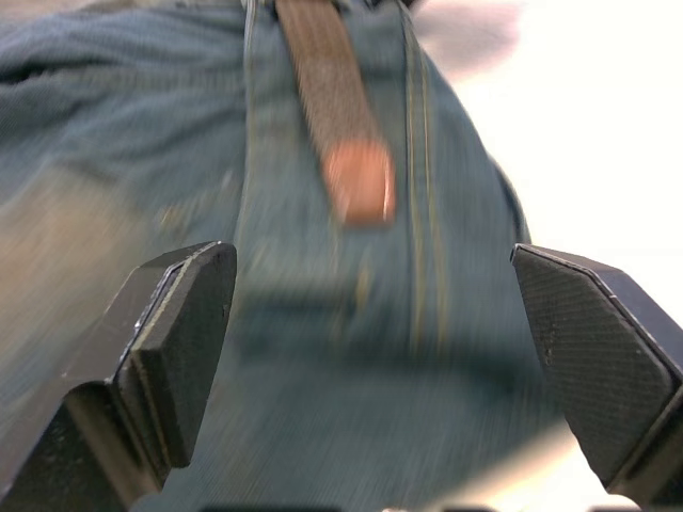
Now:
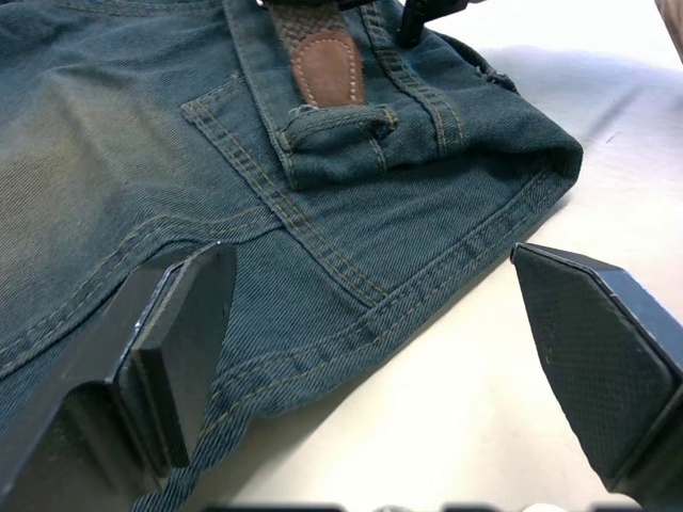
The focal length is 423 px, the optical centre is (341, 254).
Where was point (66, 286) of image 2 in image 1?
hidden
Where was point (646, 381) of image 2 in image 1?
on the gripper
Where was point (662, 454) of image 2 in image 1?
on the gripper
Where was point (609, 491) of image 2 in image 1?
on the gripper
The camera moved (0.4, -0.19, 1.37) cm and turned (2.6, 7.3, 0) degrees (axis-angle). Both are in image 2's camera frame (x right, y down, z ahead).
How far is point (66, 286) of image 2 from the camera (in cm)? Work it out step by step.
In image 1: hidden, so can't triangulate
Estimated depth ~ 14.3 cm
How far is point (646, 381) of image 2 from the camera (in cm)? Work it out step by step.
In image 1: it moves with the camera, so can't triangulate
Estimated depth ~ 6.1 cm
